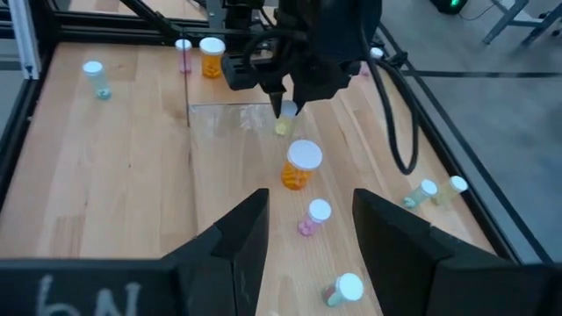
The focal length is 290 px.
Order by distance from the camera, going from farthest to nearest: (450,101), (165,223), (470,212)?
(450,101) → (470,212) → (165,223)

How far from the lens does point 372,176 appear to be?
515 millimetres

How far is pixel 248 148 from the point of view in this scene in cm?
44.0

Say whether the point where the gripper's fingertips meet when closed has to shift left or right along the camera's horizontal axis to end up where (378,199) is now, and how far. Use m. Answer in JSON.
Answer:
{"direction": "right", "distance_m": 0.023}

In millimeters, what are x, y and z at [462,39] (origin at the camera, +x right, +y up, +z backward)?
(1850, 1195, -2869)

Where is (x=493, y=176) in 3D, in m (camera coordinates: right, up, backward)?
(1.341, -0.128, -1.780)

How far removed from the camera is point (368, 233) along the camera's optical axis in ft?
0.30

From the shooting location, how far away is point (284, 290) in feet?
1.08

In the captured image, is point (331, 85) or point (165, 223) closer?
point (331, 85)

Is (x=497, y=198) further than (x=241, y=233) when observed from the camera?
Yes

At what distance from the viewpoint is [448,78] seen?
7.774ft

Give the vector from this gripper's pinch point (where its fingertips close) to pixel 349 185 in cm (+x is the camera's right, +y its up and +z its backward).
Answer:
(11.0, -3.2, -38.4)

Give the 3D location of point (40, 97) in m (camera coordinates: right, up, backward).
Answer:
(-0.399, 0.098, -0.470)

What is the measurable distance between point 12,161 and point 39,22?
267 millimetres

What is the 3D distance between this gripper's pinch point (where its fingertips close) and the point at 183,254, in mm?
57

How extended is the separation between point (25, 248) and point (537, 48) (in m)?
4.33

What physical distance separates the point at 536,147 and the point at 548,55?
1704 millimetres

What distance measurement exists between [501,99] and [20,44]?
2.95m

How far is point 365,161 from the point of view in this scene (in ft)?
1.75

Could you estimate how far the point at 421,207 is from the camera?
0.50 m

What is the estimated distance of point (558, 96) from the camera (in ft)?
8.40

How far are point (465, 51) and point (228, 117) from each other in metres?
3.07

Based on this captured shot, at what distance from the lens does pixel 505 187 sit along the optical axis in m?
1.75

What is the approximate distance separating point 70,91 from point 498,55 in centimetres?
353.6

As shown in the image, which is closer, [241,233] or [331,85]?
[241,233]

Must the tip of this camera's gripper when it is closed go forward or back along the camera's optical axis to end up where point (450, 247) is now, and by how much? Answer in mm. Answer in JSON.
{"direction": "back", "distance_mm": 45}

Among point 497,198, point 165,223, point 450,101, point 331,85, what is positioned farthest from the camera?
point 450,101
